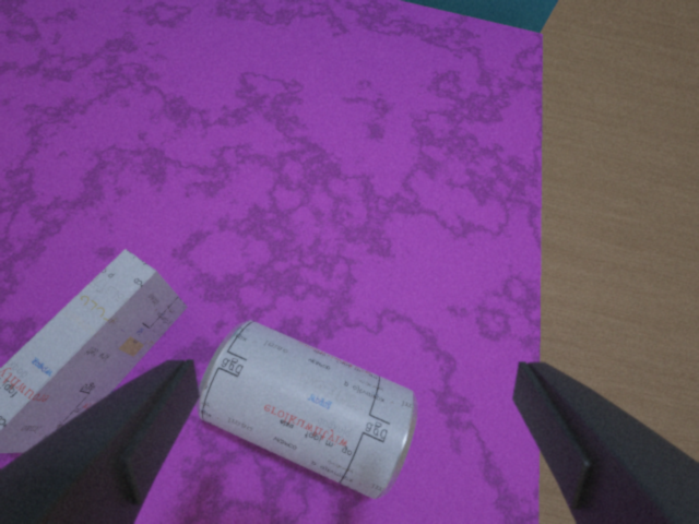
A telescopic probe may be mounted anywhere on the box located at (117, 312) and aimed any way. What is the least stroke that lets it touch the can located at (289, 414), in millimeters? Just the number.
53
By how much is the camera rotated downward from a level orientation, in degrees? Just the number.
65
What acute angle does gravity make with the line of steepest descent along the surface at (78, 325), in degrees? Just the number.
90
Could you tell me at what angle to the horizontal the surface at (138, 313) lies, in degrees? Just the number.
90
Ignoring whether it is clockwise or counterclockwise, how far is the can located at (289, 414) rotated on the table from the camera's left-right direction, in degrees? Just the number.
22
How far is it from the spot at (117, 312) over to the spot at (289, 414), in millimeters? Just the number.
114
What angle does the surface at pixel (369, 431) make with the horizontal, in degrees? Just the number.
5
